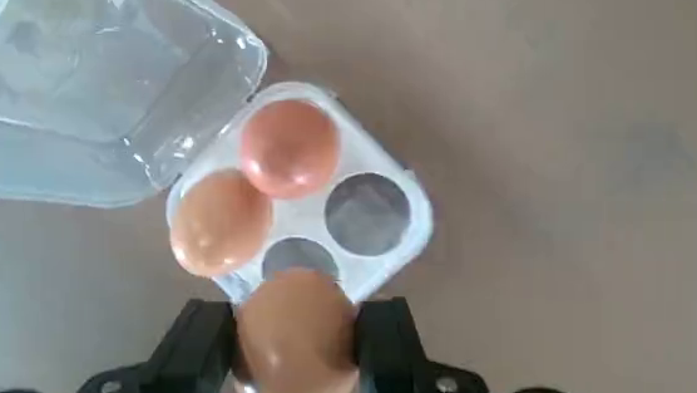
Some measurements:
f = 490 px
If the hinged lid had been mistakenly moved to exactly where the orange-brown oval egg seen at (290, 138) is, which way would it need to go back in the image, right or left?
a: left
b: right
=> a: left
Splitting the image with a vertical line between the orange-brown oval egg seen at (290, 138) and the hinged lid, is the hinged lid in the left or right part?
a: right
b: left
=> b: left
